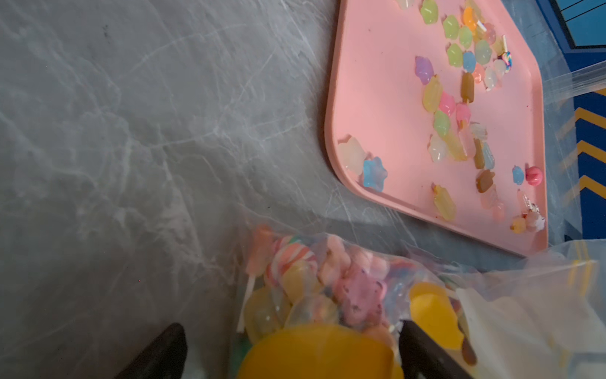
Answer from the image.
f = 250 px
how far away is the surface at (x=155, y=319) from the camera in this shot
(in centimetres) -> Its depth is about 9.0 centimetres.
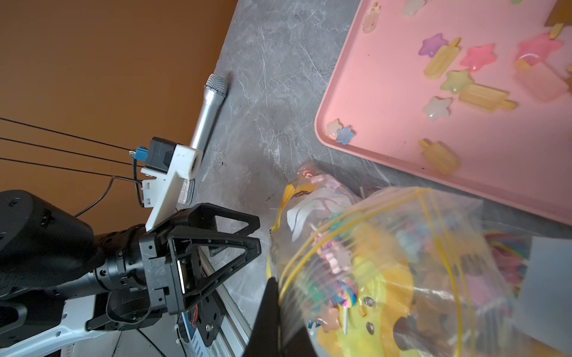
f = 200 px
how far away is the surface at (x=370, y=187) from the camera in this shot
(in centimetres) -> Its depth is about 21.4 centimetres.
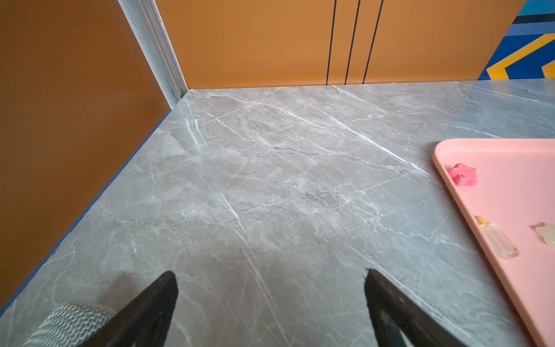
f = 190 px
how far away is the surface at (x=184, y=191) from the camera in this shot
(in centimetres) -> Its depth is about 23.3 centimetres.
